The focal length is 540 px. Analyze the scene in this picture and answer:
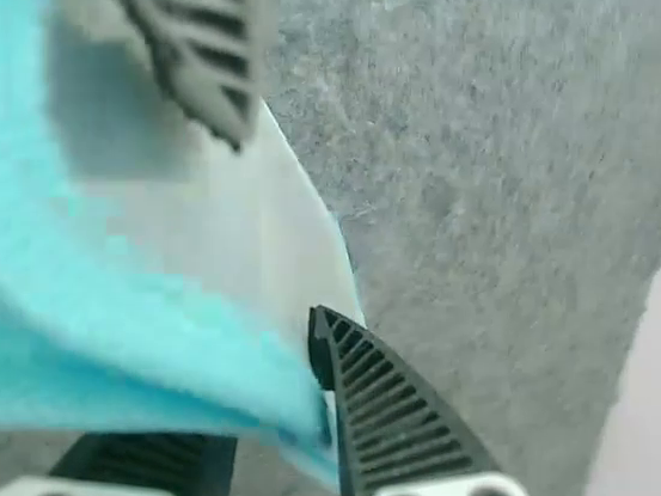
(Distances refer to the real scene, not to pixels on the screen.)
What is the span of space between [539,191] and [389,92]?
0.131m

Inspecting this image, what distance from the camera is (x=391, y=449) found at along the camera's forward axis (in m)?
0.089

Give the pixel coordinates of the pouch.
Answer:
(114, 306)

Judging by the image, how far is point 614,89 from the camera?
1.149 feet

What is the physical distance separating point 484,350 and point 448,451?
27.5 cm

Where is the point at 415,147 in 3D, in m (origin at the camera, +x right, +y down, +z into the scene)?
(0.045, -0.053, 0.286)

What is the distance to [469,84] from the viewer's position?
29.3cm

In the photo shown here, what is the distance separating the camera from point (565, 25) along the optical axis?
1.039ft

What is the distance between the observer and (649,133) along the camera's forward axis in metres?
0.378

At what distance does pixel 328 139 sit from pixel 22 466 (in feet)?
0.642

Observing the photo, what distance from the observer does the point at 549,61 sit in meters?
0.317

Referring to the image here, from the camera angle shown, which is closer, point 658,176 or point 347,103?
point 347,103

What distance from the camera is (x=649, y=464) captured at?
0.410 metres

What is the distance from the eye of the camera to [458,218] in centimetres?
31.2

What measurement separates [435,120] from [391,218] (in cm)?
5.8

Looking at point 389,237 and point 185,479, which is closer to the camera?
point 185,479

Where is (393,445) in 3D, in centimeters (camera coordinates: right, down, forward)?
(1.0, 3.2, 9.0)

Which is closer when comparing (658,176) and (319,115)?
(319,115)
